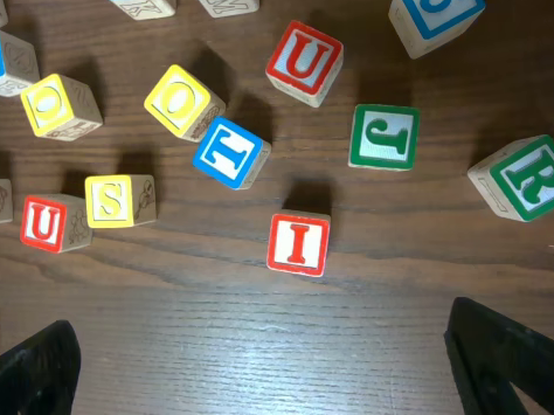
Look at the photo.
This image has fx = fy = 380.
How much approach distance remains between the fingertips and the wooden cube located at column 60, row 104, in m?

0.153m.

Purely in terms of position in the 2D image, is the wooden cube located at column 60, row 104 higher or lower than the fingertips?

Higher.

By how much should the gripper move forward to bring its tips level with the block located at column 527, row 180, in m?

0.089m.

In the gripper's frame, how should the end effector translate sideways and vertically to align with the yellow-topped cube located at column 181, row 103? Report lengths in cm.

Left by 3.8cm, then up by 3.5cm.

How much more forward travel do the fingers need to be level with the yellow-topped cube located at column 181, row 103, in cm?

13.7cm.

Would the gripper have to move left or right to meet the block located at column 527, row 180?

Right.

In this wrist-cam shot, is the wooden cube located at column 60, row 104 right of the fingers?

Nope.

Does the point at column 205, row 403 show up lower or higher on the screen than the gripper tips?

Lower.

